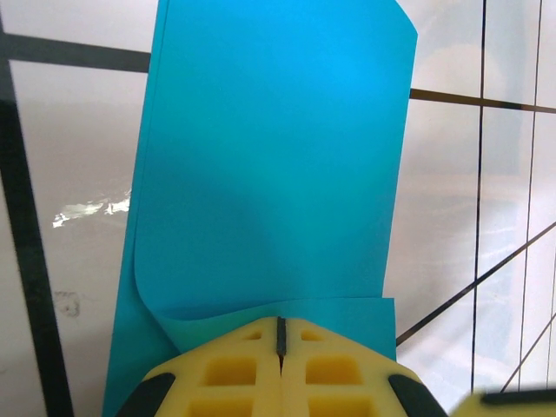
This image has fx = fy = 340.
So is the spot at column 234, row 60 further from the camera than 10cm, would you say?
No.
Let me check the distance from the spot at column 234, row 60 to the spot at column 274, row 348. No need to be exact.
Approximately 7cm.
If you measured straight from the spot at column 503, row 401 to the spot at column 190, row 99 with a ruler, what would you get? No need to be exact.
Approximately 11cm.
